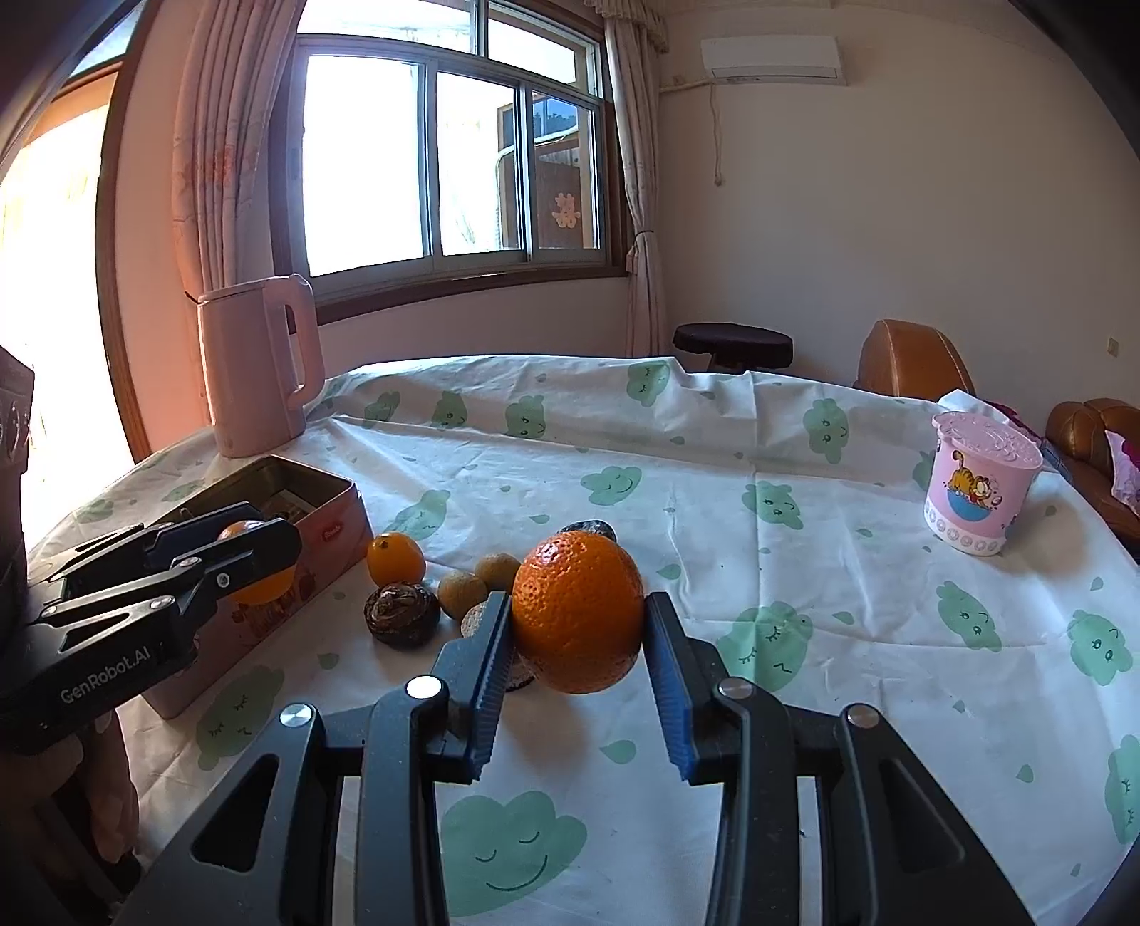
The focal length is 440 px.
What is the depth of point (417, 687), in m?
0.07
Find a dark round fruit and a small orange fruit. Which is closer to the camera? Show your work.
Dark round fruit: at (401, 615), depth ≈ 19.6 cm
Small orange fruit: at (576, 596), depth ≈ 10.5 cm
Comparison: 10.5 < 19.6
Closer: small orange fruit
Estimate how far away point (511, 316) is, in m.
1.67
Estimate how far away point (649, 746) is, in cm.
15.0
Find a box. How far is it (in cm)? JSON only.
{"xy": [334, 551], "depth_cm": 24.3}
